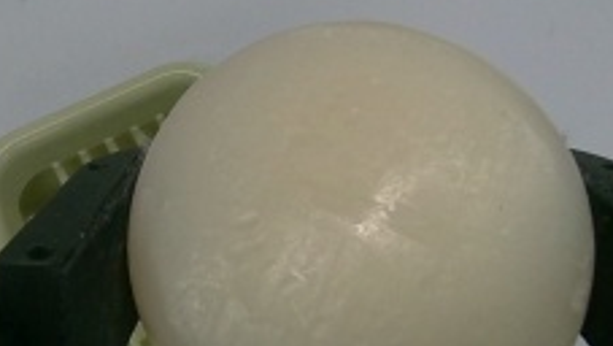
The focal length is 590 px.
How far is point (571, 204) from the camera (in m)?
0.07
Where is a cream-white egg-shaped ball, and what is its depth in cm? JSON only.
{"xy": [360, 233], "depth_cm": 6.9}
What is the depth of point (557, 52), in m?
0.23
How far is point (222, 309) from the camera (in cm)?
6.9
